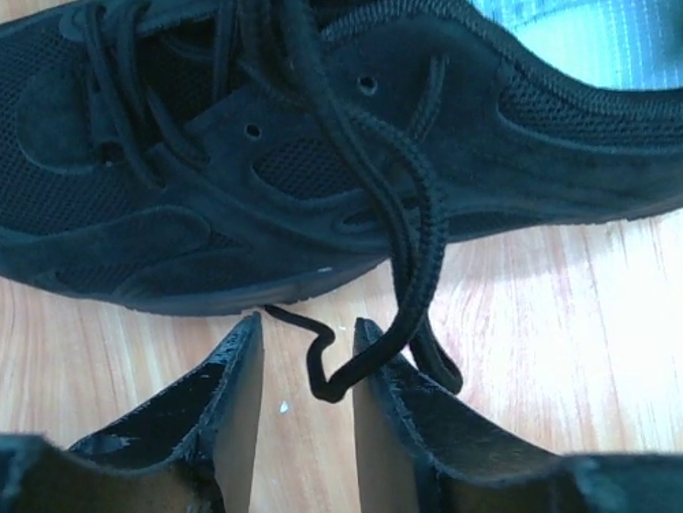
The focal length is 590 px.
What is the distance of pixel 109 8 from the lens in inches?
5.69

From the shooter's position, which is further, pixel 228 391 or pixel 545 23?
pixel 545 23

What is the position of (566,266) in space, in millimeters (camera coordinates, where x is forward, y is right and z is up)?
(217, 81, -3)

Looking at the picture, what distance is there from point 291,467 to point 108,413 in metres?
0.073

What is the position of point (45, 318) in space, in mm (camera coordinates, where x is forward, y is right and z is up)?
(222, -114, -24)

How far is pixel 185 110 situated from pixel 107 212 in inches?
1.49

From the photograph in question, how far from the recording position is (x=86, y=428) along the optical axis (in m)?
0.222

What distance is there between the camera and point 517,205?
5.75 inches

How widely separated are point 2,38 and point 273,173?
0.290 feet

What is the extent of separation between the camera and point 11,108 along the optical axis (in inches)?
5.90

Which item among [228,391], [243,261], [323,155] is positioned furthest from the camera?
[243,261]

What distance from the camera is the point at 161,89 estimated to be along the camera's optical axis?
142mm

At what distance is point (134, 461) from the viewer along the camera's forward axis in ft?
0.210

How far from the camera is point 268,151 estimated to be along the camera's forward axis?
0.138 meters

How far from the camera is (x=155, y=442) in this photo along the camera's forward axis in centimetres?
7.3

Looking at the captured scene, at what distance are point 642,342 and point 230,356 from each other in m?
0.166

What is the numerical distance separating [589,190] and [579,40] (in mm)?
55

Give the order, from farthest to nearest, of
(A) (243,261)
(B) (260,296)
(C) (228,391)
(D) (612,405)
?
1. (D) (612,405)
2. (B) (260,296)
3. (A) (243,261)
4. (C) (228,391)

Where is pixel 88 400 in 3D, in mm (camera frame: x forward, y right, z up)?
(222, -97, -55)

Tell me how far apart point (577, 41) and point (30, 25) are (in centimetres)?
15.1

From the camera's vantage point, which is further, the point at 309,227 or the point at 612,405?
the point at 612,405

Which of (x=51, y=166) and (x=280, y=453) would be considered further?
(x=280, y=453)

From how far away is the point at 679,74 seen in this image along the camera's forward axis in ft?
0.533
